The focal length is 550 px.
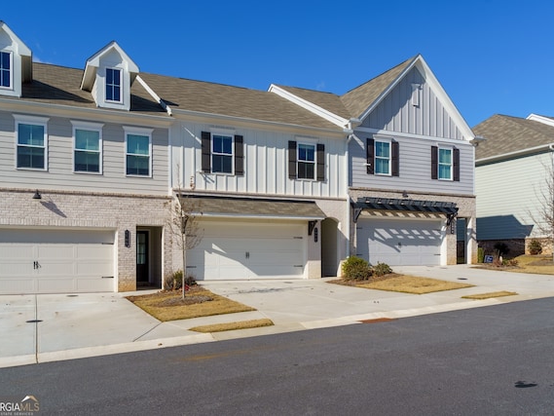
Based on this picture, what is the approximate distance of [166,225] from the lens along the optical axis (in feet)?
67.7

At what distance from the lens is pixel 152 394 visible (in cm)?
737

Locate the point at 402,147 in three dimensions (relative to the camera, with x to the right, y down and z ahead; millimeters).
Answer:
(5787, -2781, 25212)

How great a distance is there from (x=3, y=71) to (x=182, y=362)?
14.2 metres

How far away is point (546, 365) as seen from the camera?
7.93 metres

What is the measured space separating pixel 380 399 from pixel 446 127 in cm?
2199

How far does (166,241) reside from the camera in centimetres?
2053

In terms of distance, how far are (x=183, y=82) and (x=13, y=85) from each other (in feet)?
26.3

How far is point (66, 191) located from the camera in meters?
19.2

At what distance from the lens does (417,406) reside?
6322mm

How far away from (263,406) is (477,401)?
8.29 ft

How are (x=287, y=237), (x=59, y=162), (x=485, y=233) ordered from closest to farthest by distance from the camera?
(x=59, y=162)
(x=287, y=237)
(x=485, y=233)

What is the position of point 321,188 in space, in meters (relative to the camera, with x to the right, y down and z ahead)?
(1.91, -0.83, 23.43)

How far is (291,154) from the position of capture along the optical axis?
22945mm

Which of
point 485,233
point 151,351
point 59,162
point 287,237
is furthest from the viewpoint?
point 485,233

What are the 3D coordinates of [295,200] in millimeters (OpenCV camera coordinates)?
(768, -323, 22785)

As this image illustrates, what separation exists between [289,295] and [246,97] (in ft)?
36.3

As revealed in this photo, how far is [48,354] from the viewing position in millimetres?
10592

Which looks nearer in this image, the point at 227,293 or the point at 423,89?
the point at 227,293

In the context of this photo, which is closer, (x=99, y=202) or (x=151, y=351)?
(x=151, y=351)

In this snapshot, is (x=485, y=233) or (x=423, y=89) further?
(x=485, y=233)

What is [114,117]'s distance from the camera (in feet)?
65.1

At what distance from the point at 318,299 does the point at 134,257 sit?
727cm
